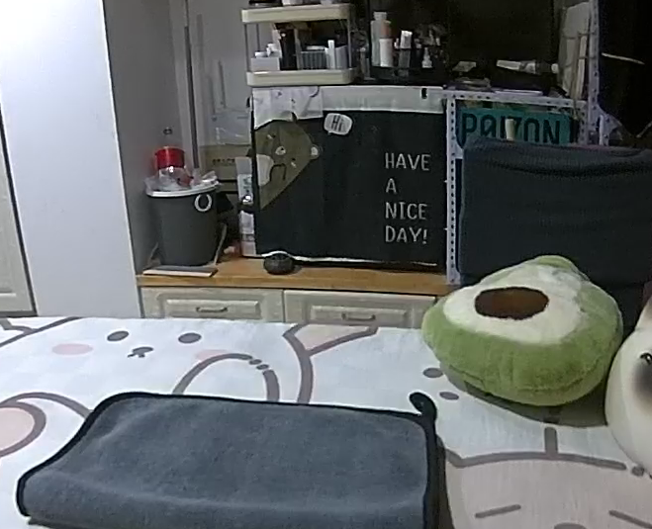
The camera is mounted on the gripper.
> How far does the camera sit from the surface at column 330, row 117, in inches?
88.7 inches
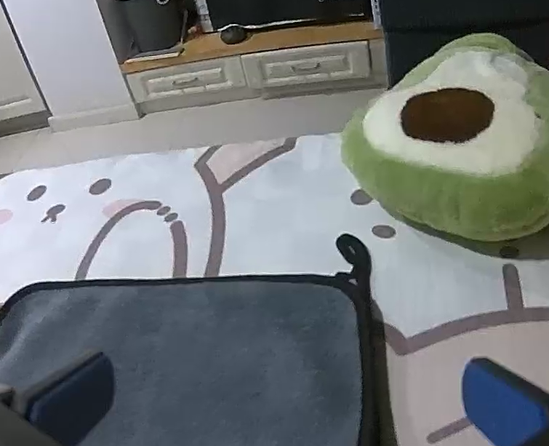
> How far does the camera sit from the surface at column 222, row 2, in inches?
77.3 inches
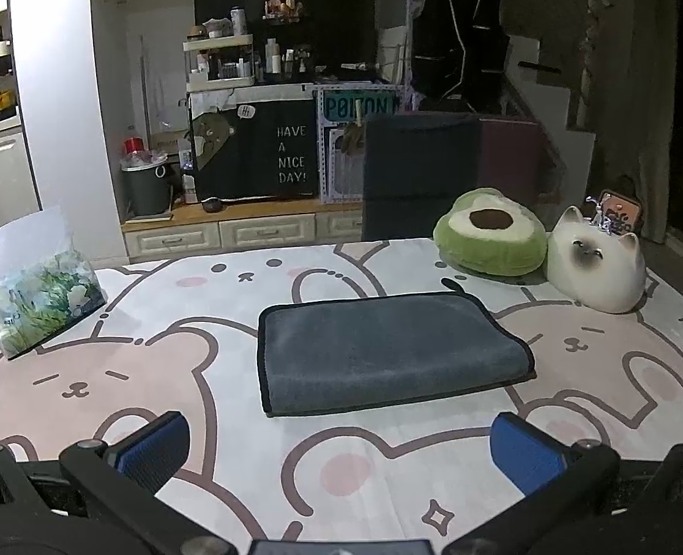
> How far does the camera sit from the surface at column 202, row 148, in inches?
82.9 inches
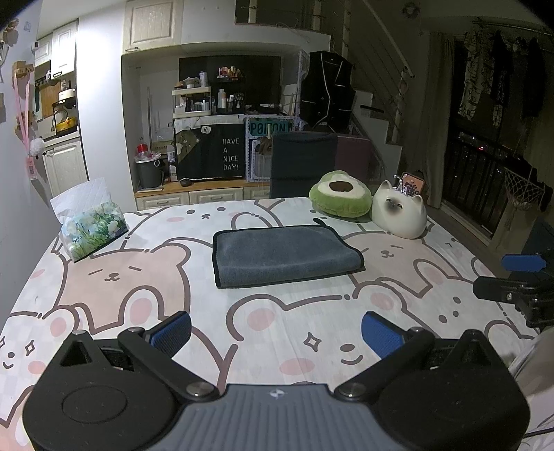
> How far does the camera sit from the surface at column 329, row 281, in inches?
19.4 inches
